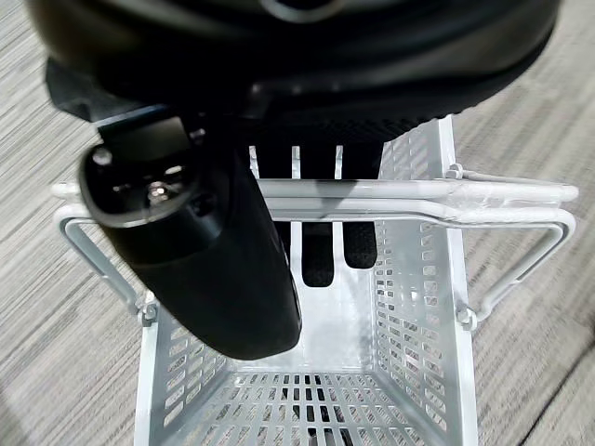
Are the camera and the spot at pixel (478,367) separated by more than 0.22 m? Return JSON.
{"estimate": true}

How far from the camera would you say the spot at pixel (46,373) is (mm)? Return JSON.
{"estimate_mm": 644}

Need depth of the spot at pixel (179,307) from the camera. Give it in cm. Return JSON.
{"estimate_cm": 7.1}

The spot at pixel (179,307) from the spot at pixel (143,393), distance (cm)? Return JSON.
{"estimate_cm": 19.4}

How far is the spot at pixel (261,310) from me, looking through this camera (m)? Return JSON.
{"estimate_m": 0.083}

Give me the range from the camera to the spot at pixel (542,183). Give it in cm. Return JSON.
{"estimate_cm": 13.1}

